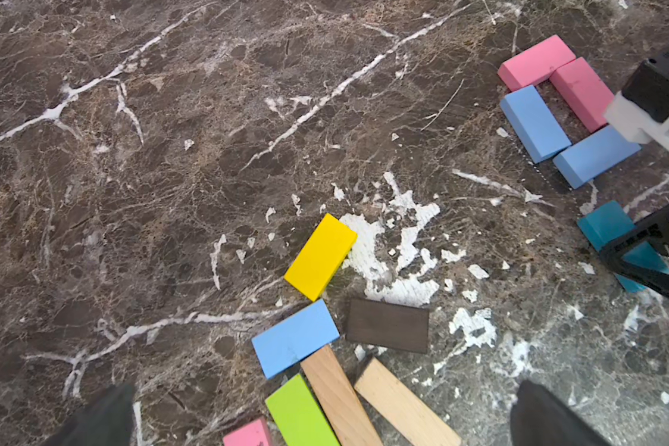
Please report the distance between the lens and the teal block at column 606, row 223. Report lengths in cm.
31.3
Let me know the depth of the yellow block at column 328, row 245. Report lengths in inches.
12.5
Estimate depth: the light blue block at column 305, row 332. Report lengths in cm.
29.5
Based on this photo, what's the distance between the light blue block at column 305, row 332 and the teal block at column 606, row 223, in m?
0.248
